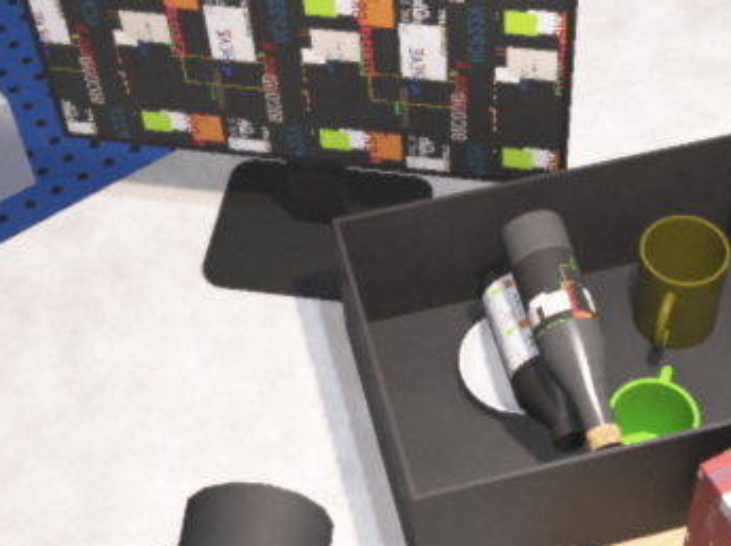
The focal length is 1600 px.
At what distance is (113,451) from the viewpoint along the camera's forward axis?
1523mm

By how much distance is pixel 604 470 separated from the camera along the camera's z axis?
4.318ft

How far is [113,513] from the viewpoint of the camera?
1483 mm

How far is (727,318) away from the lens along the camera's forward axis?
61.73 inches

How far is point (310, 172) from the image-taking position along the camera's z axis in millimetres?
1598

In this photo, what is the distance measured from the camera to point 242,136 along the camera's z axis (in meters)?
1.557

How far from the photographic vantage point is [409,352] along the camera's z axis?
156.7 cm

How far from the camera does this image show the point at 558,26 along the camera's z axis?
1362 mm

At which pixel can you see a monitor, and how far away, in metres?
(297, 56), 1.452 metres

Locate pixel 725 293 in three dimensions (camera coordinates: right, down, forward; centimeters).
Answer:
(36.0, 2.0, 158.7)

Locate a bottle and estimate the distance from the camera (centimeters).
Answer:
[562,320], 138.1 centimeters

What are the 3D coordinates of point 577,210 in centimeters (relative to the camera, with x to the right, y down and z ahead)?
(20.3, -6.0, 152.5)

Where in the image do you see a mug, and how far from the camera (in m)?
(674, 303), 1.491 m
